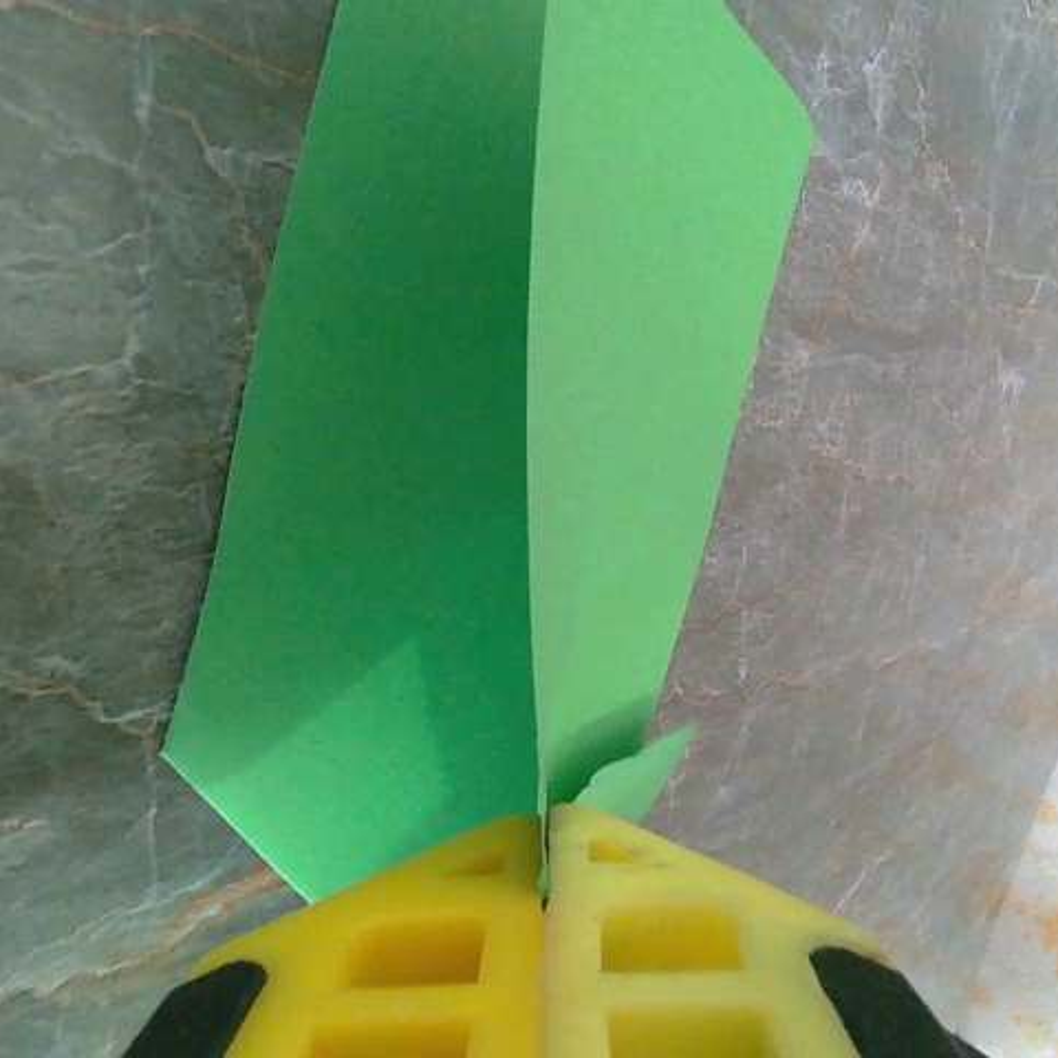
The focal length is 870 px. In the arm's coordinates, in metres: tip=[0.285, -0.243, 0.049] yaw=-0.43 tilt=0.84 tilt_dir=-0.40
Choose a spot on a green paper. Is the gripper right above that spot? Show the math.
Green paper: at (477, 441)
Going straight down, the gripper lands at: (377, 728)
Error right in the picture ~ 0.021 m
Error up in the picture ~ 0.034 m
Picture right, in the arm's axes = (cos(yaw), sin(yaw)) = (cos(-0.43), sin(-0.43)) = (0.909, -0.417)
Picture up, in the arm's axes = (-sin(yaw), cos(yaw)) = (0.417, 0.909)
Move = error right * picture right + error up * picture up = 0.021 * (0.909, -0.417) + 0.034 * (0.417, 0.909) = (0.033, 0.022) m
Target = tip + move = (0.285, -0.243) + (0.033, 0.022) = (0.318, -0.221) m
Length of the move = sqrt(0.033**2 + 0.022**2) = 0.040 m
Lined up (within 0.02 m)? 0.040 >= 0.02, so no
